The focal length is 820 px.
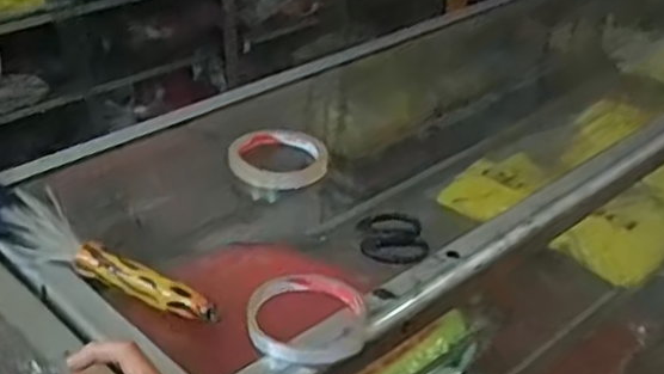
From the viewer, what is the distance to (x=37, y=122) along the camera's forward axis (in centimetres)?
219.8

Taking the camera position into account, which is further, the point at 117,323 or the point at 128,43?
the point at 128,43

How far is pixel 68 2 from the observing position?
2002 mm

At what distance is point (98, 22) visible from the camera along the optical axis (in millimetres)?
2176

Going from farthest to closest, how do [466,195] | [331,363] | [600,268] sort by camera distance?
1. [466,195]
2. [600,268]
3. [331,363]

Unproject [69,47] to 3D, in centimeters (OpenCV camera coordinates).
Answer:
(-68.1, -36.3, 205.9)

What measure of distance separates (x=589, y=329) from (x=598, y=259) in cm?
26.6

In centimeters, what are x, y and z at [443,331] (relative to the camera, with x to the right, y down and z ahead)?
(9.5, 12.5, 74.9)

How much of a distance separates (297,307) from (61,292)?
0.574ft

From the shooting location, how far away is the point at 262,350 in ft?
1.86

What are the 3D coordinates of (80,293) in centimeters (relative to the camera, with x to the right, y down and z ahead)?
(-18.4, 7.9, 59.3)

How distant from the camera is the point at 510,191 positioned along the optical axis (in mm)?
1155

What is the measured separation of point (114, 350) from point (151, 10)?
205.2cm

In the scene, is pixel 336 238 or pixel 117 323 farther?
pixel 336 238

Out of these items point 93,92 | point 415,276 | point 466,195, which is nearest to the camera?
point 415,276

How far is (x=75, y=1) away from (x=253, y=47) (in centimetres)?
60.1

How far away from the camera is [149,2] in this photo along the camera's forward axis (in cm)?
233.0

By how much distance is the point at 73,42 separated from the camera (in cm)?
206.9

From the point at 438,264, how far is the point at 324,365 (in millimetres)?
151

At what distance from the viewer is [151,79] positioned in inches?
87.93

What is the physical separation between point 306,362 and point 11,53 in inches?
63.68

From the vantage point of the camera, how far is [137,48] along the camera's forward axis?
2.39 meters
